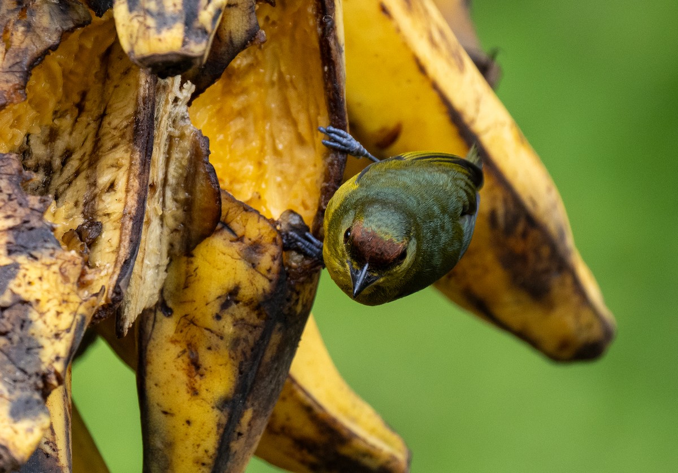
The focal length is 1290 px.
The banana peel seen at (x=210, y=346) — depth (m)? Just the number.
0.287
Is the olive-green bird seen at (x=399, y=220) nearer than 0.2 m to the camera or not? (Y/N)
N
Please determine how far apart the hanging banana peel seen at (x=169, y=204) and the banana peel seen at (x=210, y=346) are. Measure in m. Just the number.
0.033
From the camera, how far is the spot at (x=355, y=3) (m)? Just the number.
0.321
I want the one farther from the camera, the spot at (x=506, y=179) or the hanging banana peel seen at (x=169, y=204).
spot at (x=506, y=179)
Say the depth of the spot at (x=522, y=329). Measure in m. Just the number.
0.363
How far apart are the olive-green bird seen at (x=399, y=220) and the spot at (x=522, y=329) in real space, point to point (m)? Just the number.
0.061
